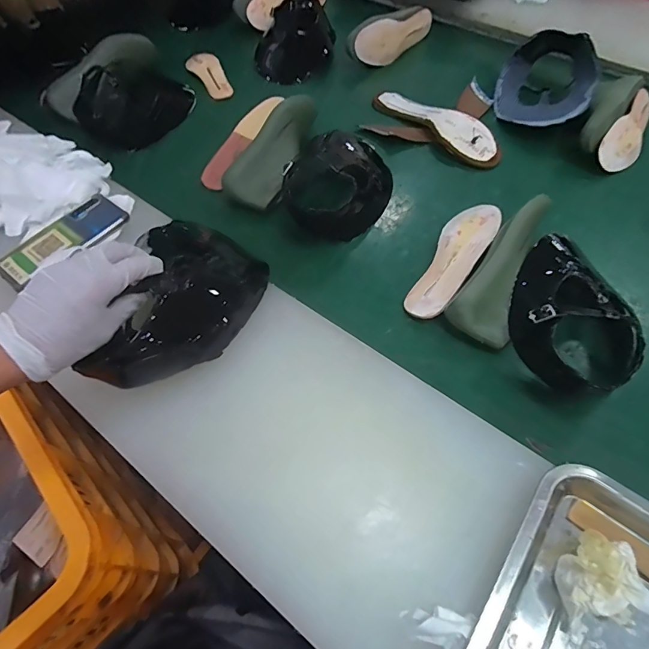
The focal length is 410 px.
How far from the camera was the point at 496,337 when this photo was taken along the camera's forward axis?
1.616ft

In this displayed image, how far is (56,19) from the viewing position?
2.492 feet

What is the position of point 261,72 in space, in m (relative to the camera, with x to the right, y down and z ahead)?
(-0.126, -0.501, 0.819)

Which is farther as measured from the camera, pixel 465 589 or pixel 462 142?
pixel 462 142

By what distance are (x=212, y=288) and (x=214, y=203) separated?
0.917 feet

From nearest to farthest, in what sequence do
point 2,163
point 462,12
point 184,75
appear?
point 2,163 < point 184,75 < point 462,12

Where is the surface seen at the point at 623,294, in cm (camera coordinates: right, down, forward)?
(40.7, -4.1, 56.2)

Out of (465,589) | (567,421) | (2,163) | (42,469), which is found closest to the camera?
(465,589)

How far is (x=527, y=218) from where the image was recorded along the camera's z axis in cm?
51.9

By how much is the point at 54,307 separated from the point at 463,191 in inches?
22.84

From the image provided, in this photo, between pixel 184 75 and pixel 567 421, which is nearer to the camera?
pixel 567 421

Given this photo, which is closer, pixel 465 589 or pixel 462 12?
pixel 465 589

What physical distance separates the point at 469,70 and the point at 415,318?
0.70 metres

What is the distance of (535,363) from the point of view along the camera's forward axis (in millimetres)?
482

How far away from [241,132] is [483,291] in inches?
20.28

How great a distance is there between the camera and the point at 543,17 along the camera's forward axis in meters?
0.88

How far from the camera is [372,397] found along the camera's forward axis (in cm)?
42.9

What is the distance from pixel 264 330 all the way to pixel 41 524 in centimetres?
32.1

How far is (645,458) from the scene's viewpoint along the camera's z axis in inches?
17.24

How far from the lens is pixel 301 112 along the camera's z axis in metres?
0.67

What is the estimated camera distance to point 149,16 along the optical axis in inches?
41.01

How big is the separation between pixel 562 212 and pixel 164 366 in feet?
1.98

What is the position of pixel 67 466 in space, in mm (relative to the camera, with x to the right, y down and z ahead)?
(-304, 169, 488)
